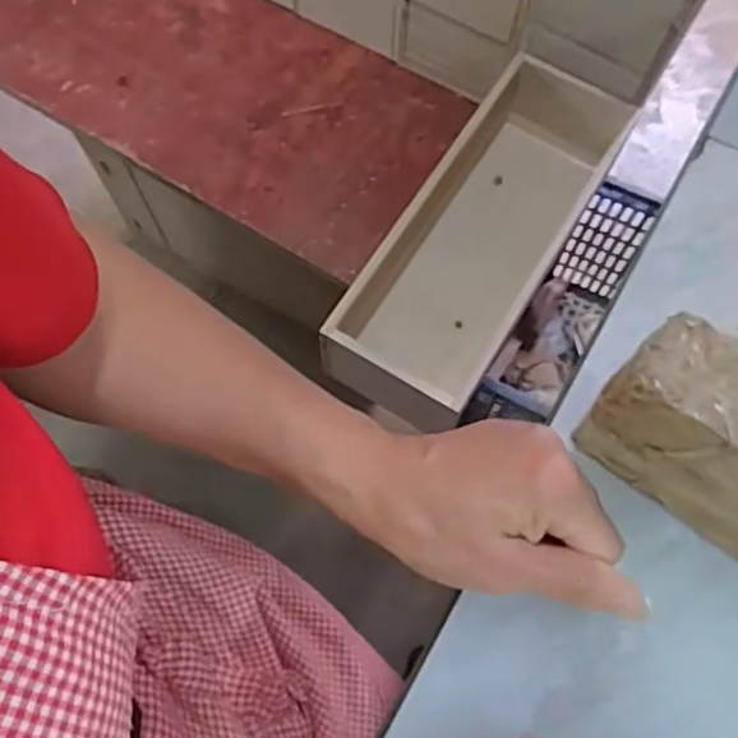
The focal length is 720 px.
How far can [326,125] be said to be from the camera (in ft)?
2.435

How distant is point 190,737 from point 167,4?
745 mm

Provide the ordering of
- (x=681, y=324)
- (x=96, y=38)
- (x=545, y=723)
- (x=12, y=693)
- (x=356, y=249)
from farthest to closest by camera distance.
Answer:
1. (x=96, y=38)
2. (x=356, y=249)
3. (x=545, y=723)
4. (x=681, y=324)
5. (x=12, y=693)

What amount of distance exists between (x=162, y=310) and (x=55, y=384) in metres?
0.054

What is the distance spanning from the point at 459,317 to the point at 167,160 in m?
0.339

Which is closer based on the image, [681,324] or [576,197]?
[681,324]

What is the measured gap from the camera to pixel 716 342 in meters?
0.292

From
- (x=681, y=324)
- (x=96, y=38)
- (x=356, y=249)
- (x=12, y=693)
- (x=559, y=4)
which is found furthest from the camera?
(x=96, y=38)

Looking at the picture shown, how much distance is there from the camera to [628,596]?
291 mm

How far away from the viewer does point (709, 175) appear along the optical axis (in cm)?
44.2

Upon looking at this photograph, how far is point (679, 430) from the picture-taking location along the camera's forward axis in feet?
0.961

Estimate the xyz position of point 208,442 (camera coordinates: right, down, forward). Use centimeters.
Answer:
(-7.1, 3.2, 31.5)

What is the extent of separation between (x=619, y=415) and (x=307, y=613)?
0.234 metres

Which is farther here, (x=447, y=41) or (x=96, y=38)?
(x=96, y=38)

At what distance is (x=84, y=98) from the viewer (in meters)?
0.748

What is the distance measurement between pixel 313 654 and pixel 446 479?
200mm

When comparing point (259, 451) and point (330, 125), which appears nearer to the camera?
point (259, 451)

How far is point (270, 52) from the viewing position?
77.4 cm

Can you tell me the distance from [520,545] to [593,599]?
1.46 inches

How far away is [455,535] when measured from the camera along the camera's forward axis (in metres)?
0.290

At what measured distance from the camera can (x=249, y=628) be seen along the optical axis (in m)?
0.383

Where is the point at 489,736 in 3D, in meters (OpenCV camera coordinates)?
(0.056, 0.171, 0.334)

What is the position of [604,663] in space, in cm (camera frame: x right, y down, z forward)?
(11.2, 14.1, 34.2)
